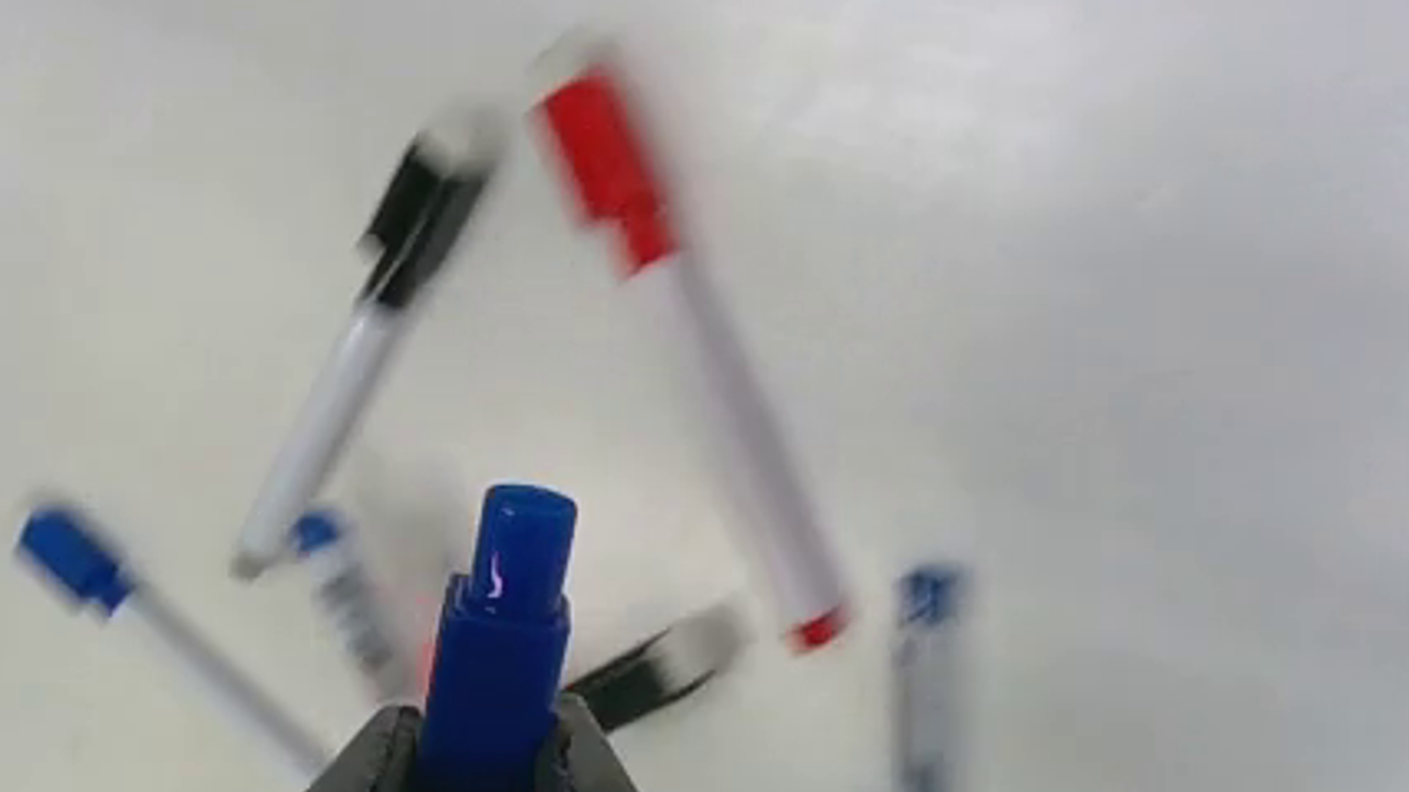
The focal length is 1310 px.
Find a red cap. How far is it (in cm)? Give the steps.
Location: (592, 123)
Opposite edges: (571, 78), (649, 263)
Apparent size = √((649 − 571)² + (263 − 78)²) = 201 px
Actual size ≈ 3.4 cm
Depth = focal length × actual size ÷ apparent size = 1310 × 3.4 ÷ 201 = 22.2 cm
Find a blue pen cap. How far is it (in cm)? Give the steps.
Location: (503, 615)
Opposite edges: (433, 679), (553, 701)
Apparent size = √((553 − 433)² + (701 − 679)²) = 122 px
Actual size ≈ 1.2 cm
Depth = focal length × actual size ÷ apparent size = 1310 × 1.2 ÷ 122 = 12.9 cm
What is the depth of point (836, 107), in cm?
20.7
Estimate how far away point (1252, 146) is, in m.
0.179
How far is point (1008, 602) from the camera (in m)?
0.209
